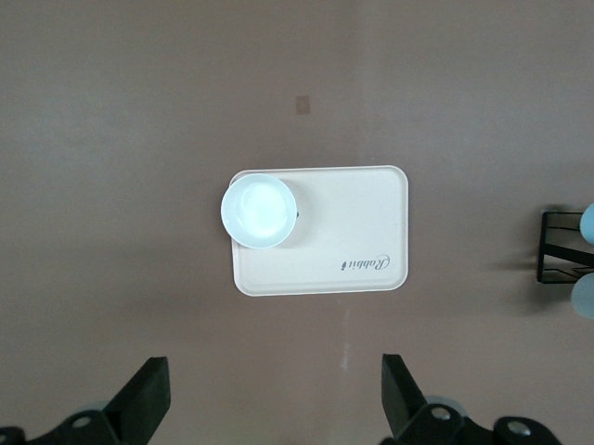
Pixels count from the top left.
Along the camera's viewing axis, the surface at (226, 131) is 60.2 centimeters out.
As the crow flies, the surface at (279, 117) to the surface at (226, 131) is 9.2 centimeters.
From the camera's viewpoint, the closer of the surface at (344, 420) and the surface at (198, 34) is the surface at (198, 34).
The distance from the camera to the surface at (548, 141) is 62.1 centimeters.
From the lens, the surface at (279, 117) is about 60.2 centimeters away.
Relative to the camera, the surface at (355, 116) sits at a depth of 60.5 centimeters.
